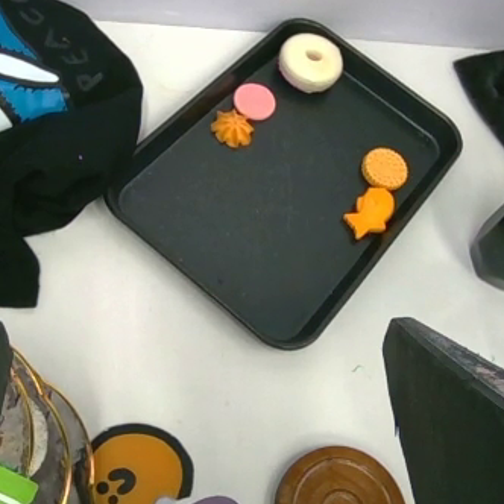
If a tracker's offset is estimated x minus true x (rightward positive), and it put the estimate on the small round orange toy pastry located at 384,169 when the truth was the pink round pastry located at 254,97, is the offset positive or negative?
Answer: positive
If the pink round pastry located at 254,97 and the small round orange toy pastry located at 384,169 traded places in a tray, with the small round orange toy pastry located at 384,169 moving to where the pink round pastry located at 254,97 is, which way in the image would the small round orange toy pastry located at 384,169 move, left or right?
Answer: left
